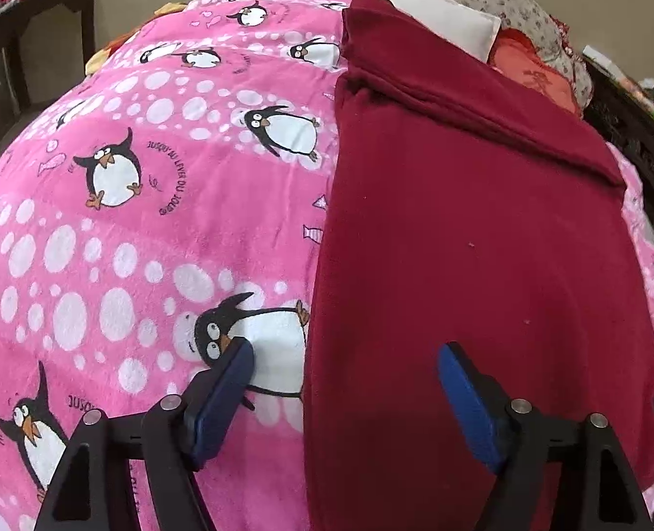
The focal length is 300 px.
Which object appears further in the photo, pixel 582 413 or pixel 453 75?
pixel 453 75

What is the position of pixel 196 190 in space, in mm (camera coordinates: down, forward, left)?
(-38, 138, 66)

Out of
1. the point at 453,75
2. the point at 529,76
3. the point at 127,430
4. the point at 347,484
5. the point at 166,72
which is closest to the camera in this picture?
the point at 127,430

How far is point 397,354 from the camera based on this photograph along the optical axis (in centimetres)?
12.6

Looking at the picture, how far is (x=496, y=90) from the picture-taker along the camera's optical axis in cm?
23.6

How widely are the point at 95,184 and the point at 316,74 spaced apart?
201 mm

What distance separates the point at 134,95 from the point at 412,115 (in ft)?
0.71

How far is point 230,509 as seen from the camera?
80 mm

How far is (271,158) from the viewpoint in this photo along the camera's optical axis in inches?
6.52

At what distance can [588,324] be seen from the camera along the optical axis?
155mm

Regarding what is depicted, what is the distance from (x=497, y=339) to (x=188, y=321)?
153 millimetres

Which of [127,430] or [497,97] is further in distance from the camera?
[497,97]

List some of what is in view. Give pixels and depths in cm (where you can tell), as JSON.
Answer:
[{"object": "dark red garment", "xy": [470, 256], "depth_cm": 16.3}, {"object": "pillows", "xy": [439, 15]}, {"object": "pink penguin-print blanket", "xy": [156, 208], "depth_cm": 12.5}]

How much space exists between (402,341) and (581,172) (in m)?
0.32

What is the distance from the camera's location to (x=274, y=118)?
18.2 centimetres

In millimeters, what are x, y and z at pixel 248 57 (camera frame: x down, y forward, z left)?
(-184, 211, 72)

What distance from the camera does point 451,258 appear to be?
0.16 m

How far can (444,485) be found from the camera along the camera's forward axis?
0.10 meters
